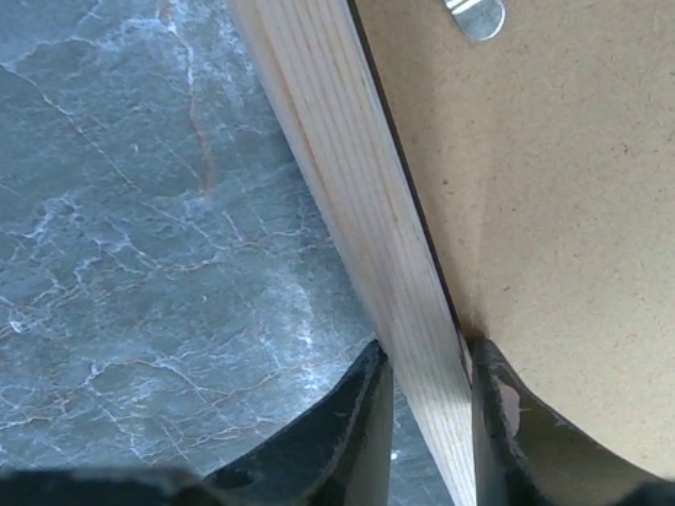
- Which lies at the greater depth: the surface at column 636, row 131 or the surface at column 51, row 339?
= surface at column 51, row 339
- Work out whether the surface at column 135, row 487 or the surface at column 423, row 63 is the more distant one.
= surface at column 423, row 63
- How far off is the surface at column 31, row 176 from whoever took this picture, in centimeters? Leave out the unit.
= 13.0
